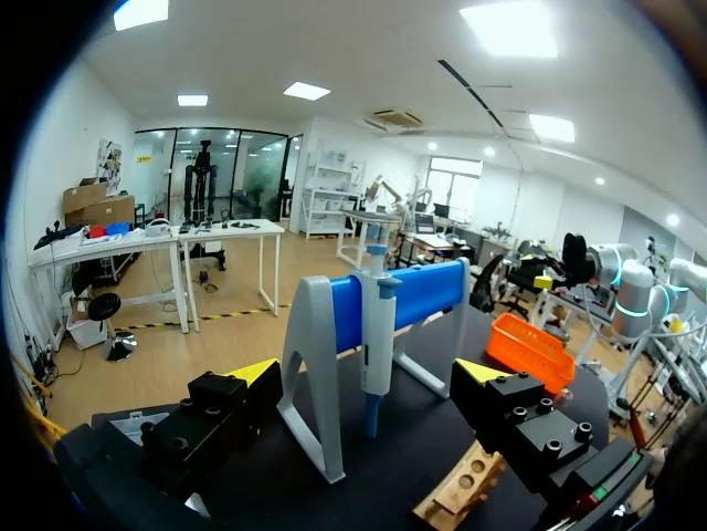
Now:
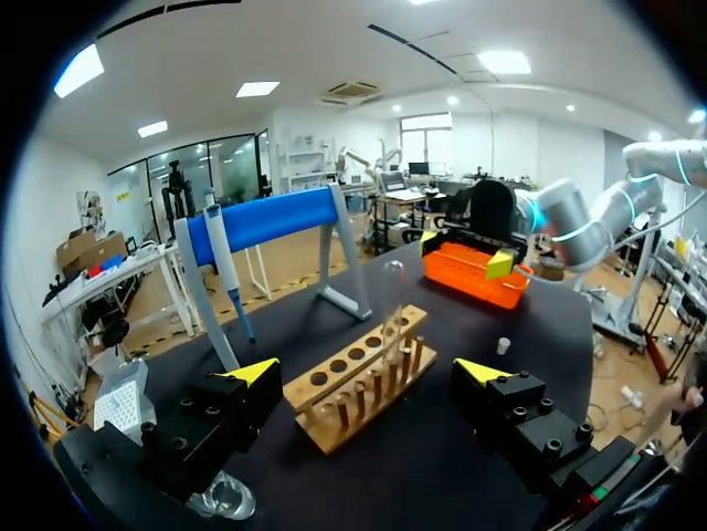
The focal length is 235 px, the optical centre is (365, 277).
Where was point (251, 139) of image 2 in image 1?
[282, 140]
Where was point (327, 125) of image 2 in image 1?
[361, 146]
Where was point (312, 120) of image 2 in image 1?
[347, 137]
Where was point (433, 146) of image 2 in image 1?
[457, 191]
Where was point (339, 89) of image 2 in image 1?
[384, 114]
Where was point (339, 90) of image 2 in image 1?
[384, 115]
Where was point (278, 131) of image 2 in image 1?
[314, 140]
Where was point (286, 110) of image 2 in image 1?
[326, 120]
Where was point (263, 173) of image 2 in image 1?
[286, 177]
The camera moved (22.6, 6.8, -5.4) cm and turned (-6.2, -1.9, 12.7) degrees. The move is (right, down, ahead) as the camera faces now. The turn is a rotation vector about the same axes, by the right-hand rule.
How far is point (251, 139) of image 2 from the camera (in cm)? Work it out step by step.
Match in image 1: (282, 140)
Lens distortion: too large to triangulate
Depth by eye ≈ 457.3 cm
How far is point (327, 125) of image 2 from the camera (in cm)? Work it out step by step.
Match in image 1: (361, 146)
Lens distortion: too large to triangulate
Depth by eye ≈ 445.5 cm
